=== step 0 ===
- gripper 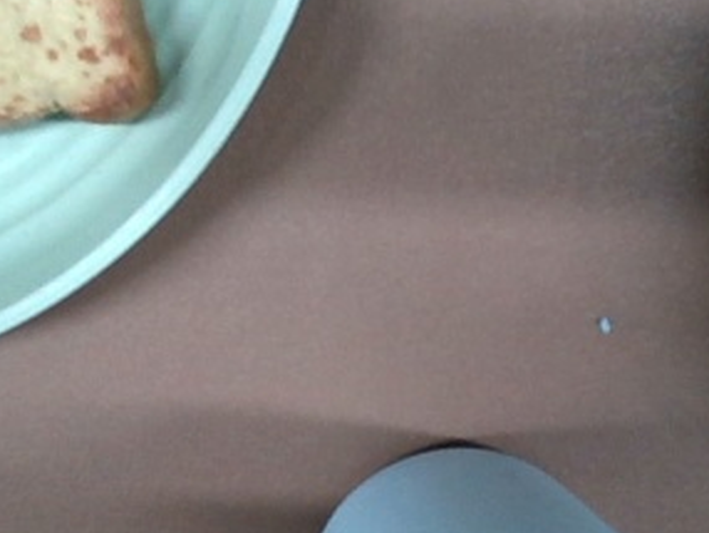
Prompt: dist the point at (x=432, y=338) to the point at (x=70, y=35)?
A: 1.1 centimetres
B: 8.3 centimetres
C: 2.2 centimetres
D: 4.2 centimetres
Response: B

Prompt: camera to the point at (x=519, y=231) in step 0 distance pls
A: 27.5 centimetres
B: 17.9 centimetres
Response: B

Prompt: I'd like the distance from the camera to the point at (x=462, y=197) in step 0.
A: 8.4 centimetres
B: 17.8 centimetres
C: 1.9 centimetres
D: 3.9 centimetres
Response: B

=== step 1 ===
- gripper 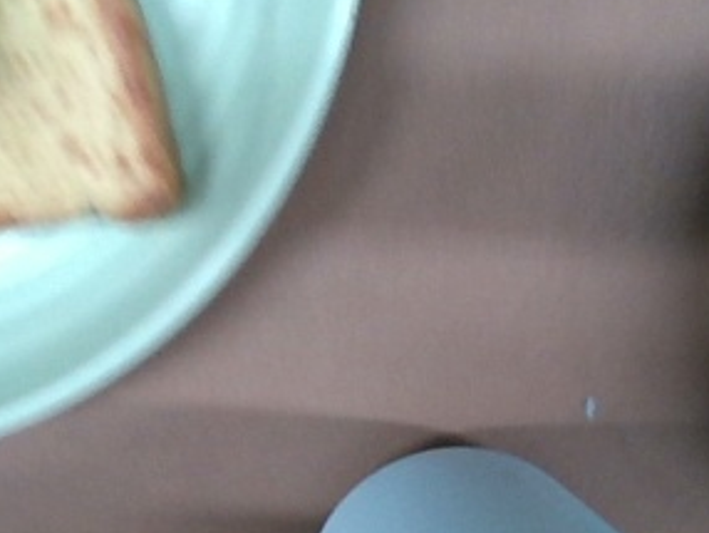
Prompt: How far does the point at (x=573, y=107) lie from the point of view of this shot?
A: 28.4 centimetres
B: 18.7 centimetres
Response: B

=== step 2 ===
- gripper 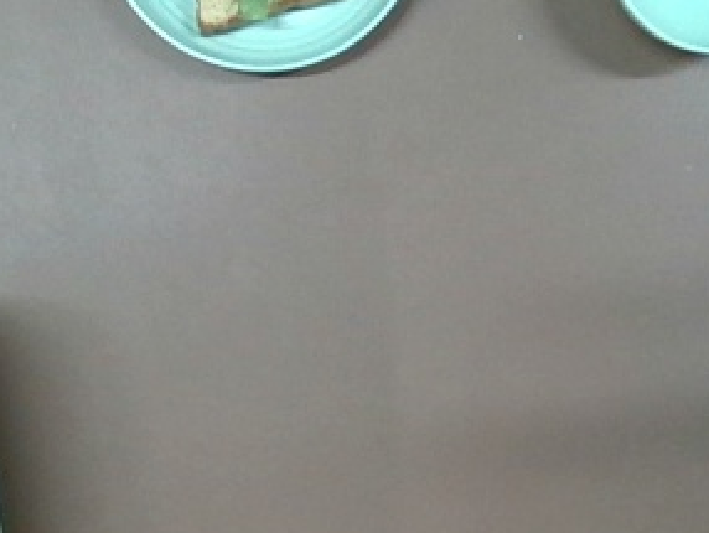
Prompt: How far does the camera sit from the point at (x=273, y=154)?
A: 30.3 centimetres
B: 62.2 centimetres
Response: B

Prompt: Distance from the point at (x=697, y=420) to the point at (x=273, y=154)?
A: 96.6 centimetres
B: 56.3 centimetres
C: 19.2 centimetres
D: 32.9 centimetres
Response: D

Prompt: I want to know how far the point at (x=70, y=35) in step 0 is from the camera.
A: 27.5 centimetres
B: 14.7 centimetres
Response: B

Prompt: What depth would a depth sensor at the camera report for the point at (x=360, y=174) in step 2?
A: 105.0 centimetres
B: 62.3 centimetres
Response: B

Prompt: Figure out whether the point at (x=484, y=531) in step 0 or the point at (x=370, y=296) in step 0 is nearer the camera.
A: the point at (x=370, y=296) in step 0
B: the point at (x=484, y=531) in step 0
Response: B

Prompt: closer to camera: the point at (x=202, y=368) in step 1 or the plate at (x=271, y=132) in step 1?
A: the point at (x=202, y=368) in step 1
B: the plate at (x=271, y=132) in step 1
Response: B

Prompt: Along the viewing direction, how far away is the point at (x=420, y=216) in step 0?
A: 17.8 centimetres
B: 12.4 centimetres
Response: A

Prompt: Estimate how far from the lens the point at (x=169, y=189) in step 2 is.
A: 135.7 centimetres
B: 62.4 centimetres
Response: B

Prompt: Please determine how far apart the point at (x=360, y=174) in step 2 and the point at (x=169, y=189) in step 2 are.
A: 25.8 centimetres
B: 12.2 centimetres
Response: B

